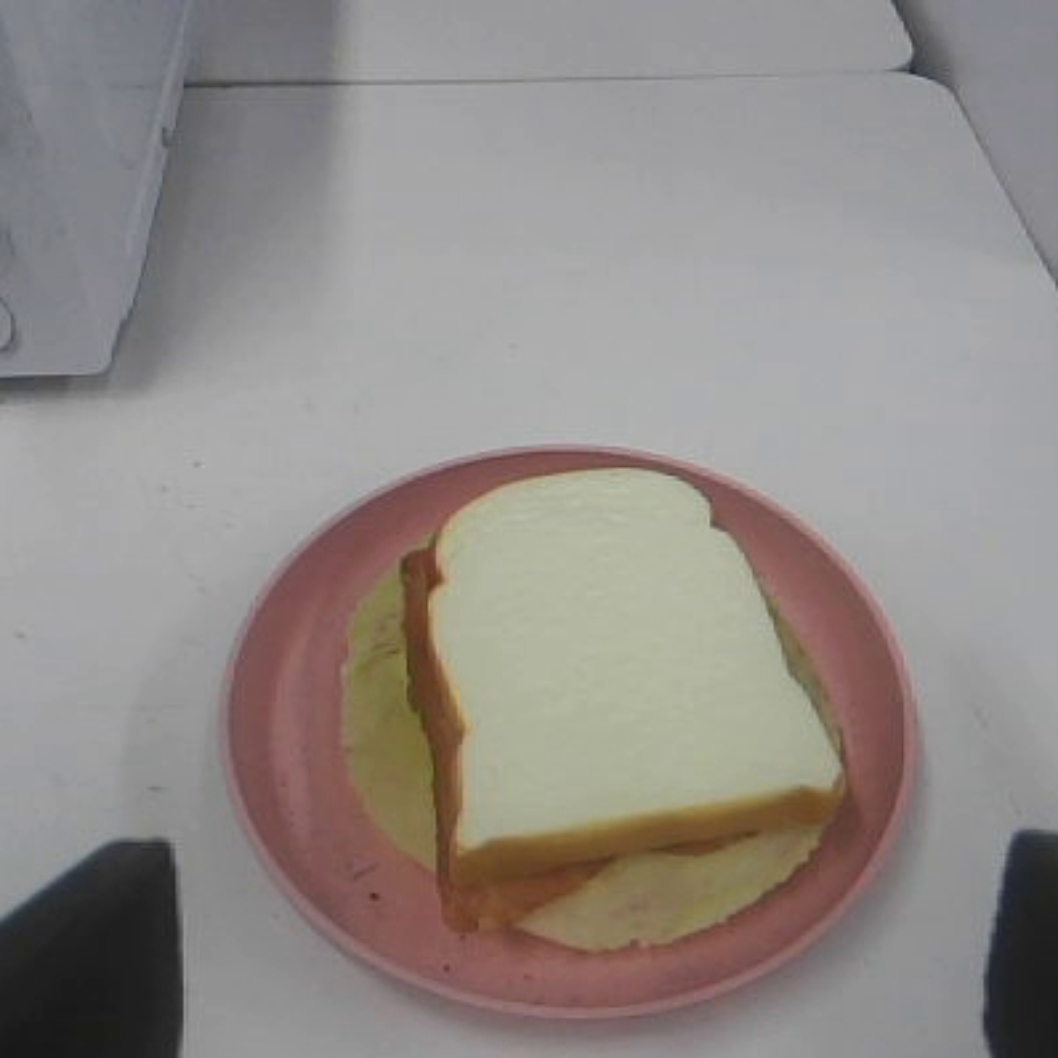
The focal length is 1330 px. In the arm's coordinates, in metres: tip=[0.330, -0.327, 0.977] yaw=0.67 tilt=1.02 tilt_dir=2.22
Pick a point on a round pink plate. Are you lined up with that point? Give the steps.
Round pink plate: at (293, 772)
Going straight down, the gripper lands: below the image
Offset right in the image ≈ -0.075 m
Offset up in the image ≈ 0.150 m
Image right, in the arm's axes = (cos(yaw), sin(yaw)) = (cos(0.67), sin(0.67)) = (0.784, 0.621)
Image up, in the arm's axes = (-sin(yaw), cos(yaw)) = (-0.621, 0.784)
Move = offset right × image right + offset up × image up = -0.075 × (0.784, 0.621) + 0.150 × (-0.621, 0.784) = (-0.152, 0.071) m
New position = tip + move = (0.330, -0.327) + (-0.152, 0.071) = (0.178, -0.256) m
Distance to move = √((-0.152)² + 0.071²) = 0.168 m
Lined up (within 0.02 m)? 0.168 ≥ 0.02, so no
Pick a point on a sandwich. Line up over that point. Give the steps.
Sandwich: at (604, 681)
Going straight down, the gripper lands: below the image
Offset right in the image ≈ 0.016 m
Offset up in the image ≈ 0.157 m
Image right, in the arm's axes = (cos(yaw), sin(yaw)) = (cos(0.67), sin(0.67)) = (0.784, 0.621)
Image up, in the arm's axes = (-sin(yaw), cos(yaw)) = (-0.621, 0.784)
Move = offset right × image right + offset up × image up = 0.016 × (0.784, 0.621) + 0.157 × (-0.621, 0.784) = (-0.085, 0.133) m
New position = tip + move = (0.330, -0.327) + (-0.085, 0.133) = (0.245, -0.194) m
Distance to move = √((-0.085)² + 0.133²) = 0.158 m
Lined up to begin with (within 0.02 m)? 0.158 ≥ 0.02, so no
